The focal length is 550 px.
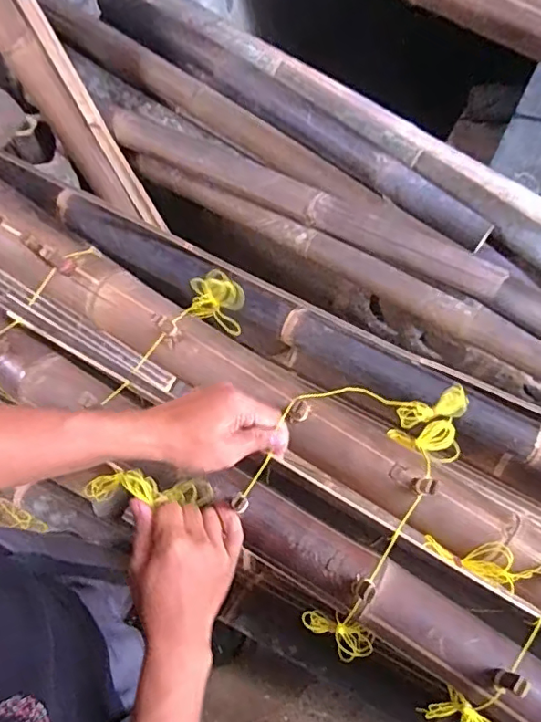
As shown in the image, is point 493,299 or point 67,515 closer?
point 67,515

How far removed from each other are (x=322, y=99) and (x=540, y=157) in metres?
0.726

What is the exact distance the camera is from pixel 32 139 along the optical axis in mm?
1485

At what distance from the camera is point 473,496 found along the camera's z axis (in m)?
0.533

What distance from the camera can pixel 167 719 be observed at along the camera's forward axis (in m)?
0.391

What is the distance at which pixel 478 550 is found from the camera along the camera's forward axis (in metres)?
0.510

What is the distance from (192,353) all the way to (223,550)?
219 millimetres

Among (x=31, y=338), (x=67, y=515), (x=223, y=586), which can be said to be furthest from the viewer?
(x=67, y=515)

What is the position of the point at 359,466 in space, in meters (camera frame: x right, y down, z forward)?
(0.094, 0.114, 0.550)

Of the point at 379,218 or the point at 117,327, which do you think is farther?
the point at 379,218

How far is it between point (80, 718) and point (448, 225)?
1203 millimetres

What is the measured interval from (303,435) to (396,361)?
53.4 cm

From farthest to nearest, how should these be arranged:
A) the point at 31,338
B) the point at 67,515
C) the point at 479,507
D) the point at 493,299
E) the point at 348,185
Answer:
the point at 348,185, the point at 493,299, the point at 67,515, the point at 31,338, the point at 479,507

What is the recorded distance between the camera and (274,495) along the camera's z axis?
558mm

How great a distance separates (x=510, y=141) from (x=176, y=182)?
995 mm

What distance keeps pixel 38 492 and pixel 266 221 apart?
31.01 inches

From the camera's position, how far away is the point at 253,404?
501mm

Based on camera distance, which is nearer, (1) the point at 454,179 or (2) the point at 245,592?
(2) the point at 245,592

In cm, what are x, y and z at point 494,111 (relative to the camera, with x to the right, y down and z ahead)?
(73.7, -77.4, 192.5)

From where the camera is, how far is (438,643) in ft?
1.571

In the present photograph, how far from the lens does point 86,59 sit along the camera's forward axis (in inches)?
59.89

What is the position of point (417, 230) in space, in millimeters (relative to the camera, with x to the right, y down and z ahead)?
(319, -259, 1225)

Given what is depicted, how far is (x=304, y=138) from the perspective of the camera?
141.2 cm
